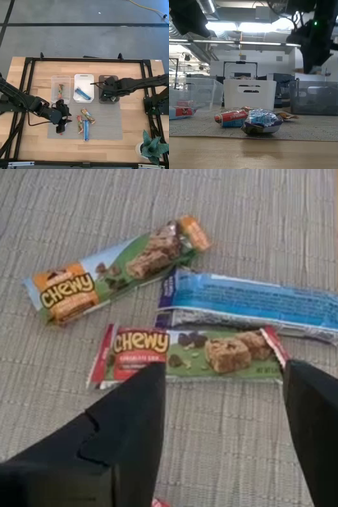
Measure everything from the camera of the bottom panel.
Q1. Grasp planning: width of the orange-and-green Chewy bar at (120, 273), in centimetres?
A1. I'd estimate 2.8 cm.

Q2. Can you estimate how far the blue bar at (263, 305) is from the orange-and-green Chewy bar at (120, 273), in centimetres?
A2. Estimated: 8.9 cm.

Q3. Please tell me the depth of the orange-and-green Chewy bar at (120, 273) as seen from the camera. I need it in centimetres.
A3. The camera is 25.4 cm from the orange-and-green Chewy bar at (120, 273).

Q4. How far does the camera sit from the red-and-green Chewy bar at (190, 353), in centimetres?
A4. It's about 23.5 cm away.

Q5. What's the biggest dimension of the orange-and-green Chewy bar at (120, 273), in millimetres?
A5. I'd say 120 mm.

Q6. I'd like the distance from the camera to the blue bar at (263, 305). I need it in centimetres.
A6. Looks like 25.2 cm.

